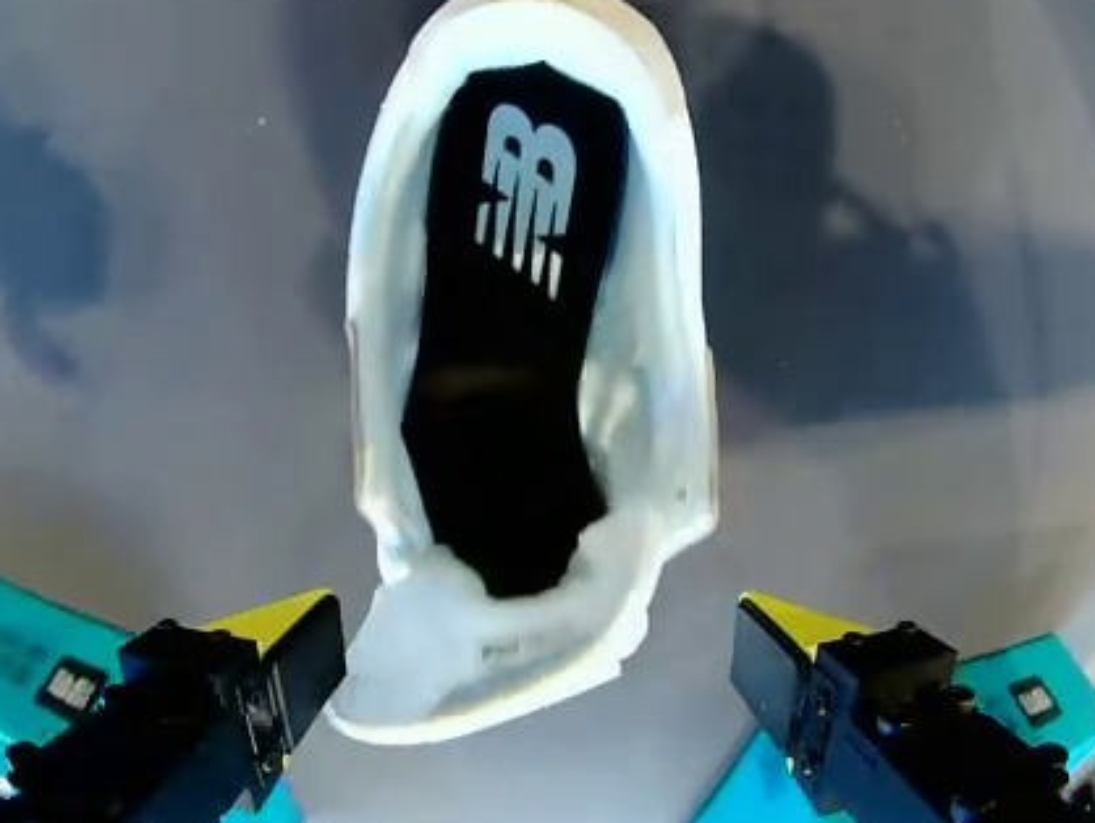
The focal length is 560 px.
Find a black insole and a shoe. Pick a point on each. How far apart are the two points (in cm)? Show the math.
Black insole: pixel (530, 145), depth: about 15.7 cm
Shoe: pixel (525, 247), depth: about 17.1 cm
Gap across the image: about 3.0 cm
Depth gap = 17.1 - 15.7 = 1.4 cm
Total distance = sqrt(gap across the image^2 + depth gap^2) = sqrt(3.0^2 + 1.4^2) = 3.3 cm
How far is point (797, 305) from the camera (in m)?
0.22
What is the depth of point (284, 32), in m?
0.17
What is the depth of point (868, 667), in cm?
6.1
